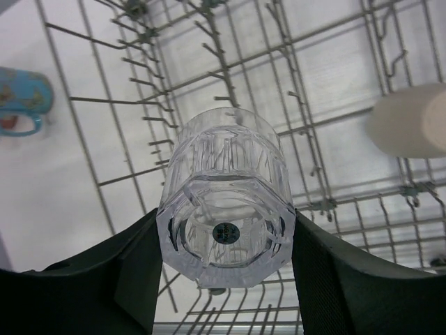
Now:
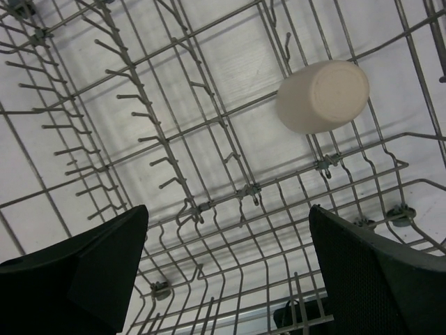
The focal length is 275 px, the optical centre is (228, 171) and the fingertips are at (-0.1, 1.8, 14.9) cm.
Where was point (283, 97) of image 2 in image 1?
[379, 115]
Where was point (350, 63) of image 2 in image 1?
out of view
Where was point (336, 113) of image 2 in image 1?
out of view
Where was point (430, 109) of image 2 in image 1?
out of view
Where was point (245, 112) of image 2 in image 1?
[332, 124]
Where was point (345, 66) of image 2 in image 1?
out of view
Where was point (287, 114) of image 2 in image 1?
[381, 134]
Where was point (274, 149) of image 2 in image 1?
[356, 167]
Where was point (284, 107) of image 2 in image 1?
[379, 125]
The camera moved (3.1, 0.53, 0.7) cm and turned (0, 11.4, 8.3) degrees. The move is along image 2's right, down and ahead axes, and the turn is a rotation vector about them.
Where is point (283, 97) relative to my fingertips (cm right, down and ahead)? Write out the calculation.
In image 1: (379, 115)
Lens distortion: small, but the shift is too small to rely on once the turn is undone
Depth by eye ≈ 30.2 cm
Right of the camera = (x - centre x) × depth / focal length = (283 - 228) × 30.2 / 275 = 6.0 cm
Down from the camera = (y - centre y) × depth / focal length = (97 - 171) × 30.2 / 275 = -8.1 cm
From the fingertips = (right, down, depth) - fingertips = (6.0, -8.1, 30.2) - (-0.1, 1.8, 14.9) = (6.1, -9.9, 15.3) cm
If I closed now, would that point be between the fingertips? no
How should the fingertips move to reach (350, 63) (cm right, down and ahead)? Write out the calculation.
In image 1: out of view, so can't triangulate
Depth by eye ≈ 22.9 cm
Right of the camera = (x - centre x) × depth / focal length = (350 - 228) × 22.9 / 275 = 10.2 cm
Down from the camera = (y - centre y) × depth / focal length = (63 - 171) × 22.9 / 275 = -9.0 cm
From the fingertips = (right, down, depth) - fingertips = (10.2, -9.0, 22.9) - (-0.1, 1.8, 14.9) = (10.3, -10.8, 8.0) cm
If I closed now, would that point be between the fingertips? no
